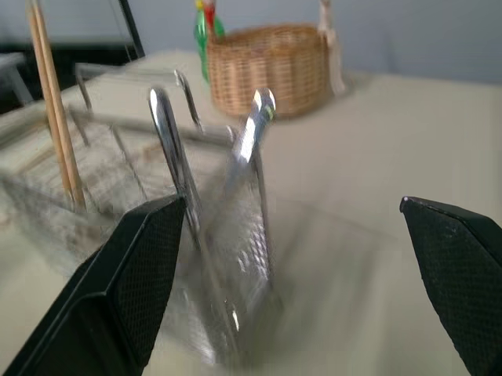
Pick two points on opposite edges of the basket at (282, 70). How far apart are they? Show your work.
True size: about 19.7 cm
Endpoints: (210, 76), (328, 67)
Size in pixels = sqrt((328 - 210)^2 + (76 - 67)^2) = 118 px
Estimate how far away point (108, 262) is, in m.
0.06
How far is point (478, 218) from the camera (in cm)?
7.4
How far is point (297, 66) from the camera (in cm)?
46.7
